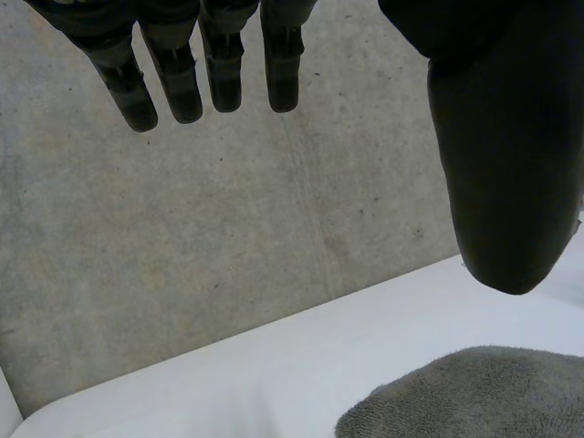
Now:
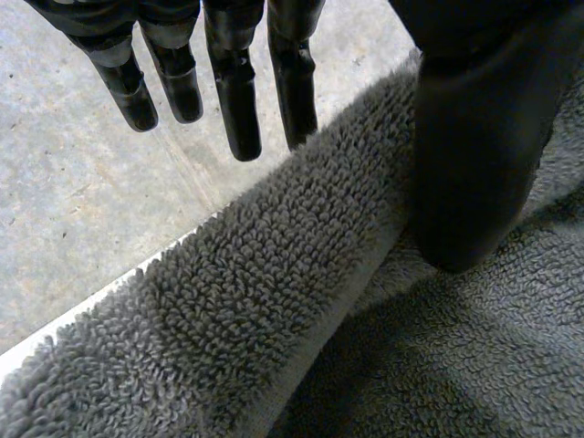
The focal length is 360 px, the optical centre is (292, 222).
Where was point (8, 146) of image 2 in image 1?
[202, 210]
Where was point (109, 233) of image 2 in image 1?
[248, 293]
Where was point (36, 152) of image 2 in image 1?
[218, 219]
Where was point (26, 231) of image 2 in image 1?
[191, 276]
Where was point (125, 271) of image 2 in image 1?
[250, 327]
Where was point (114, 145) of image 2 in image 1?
[274, 225]
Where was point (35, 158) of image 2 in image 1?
[216, 222]
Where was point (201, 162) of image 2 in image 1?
[335, 253]
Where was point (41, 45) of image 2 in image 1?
[248, 140]
